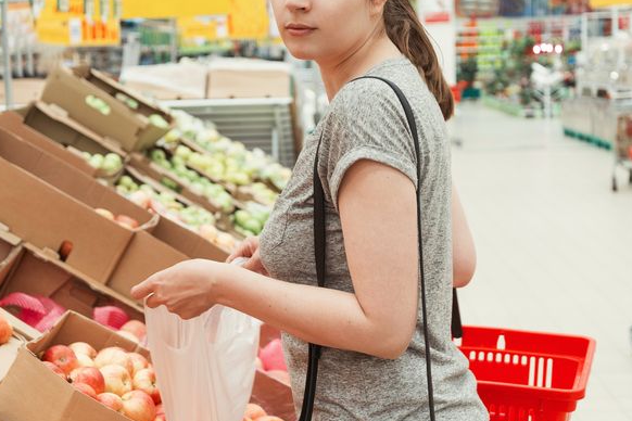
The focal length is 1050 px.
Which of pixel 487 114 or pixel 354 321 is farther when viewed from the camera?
pixel 487 114

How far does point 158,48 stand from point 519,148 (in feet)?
25.7

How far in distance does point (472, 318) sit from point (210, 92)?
3.37m

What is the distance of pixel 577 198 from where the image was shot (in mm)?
11297

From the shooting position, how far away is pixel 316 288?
1.45 metres

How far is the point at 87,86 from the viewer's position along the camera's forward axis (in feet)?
16.1

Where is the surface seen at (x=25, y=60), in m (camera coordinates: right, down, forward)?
(-4.11, -2.13, 14.83)

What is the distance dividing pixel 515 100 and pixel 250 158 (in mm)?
19252

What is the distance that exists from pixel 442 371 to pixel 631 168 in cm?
1031

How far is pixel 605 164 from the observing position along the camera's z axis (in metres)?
14.2

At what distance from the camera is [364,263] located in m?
1.38

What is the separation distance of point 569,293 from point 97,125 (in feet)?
11.4

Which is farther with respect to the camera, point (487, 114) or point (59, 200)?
point (487, 114)

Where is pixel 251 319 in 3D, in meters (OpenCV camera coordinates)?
(-0.12, 0.21, 2.02)

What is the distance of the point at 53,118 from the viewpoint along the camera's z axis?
4781mm

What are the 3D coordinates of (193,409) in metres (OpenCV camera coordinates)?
(-0.22, 0.36, 1.91)

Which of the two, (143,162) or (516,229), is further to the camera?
(516,229)

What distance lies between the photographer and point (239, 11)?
51.0 feet

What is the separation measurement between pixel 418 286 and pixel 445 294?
0.09 meters

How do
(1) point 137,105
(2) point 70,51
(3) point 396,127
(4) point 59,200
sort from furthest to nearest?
(2) point 70,51
(1) point 137,105
(4) point 59,200
(3) point 396,127

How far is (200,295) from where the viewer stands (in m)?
1.47

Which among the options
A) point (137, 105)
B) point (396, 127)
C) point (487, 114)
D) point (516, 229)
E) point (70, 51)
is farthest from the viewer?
point (487, 114)

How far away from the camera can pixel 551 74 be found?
21.6m
